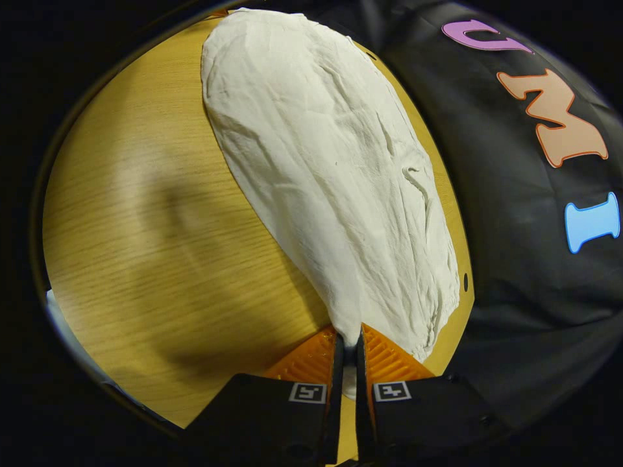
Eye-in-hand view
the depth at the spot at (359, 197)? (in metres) approximately 0.16 m
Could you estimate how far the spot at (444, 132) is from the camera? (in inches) approximately 20 in
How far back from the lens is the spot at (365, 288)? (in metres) approximately 0.15 m
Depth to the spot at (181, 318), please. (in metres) approximately 0.08 m
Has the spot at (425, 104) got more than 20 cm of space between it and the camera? yep
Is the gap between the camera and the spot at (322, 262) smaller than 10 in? yep
